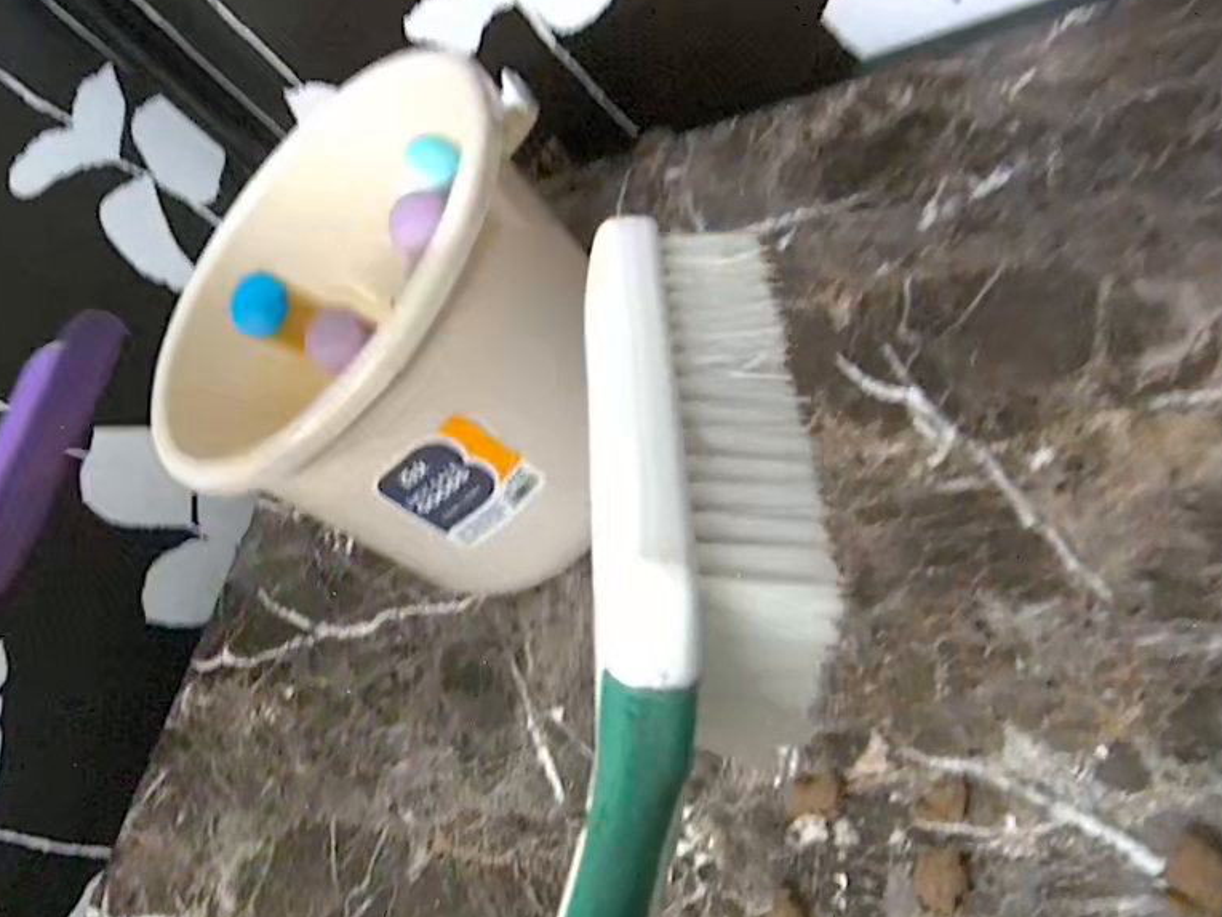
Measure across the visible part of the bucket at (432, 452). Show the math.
Physical size ~ 18.5 cm
Edge pixels: (340, 531), (508, 101)
Size in pixels = sqrt((508 - 340)**2 + (531 - 101)**2) = 462 px
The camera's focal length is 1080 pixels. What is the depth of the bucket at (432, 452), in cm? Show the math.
Depth = focal length * physical size / size in pixels = 1080 * 18.5 / 462 = 43.2 cm
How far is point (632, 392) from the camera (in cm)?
14.0
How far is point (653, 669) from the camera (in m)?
0.114
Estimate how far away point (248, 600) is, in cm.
73.8
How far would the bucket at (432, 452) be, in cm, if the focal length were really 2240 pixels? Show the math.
Depth = focal length * physical size / size in pixels = 2240 * 18.5 / 462 = 89.7 cm
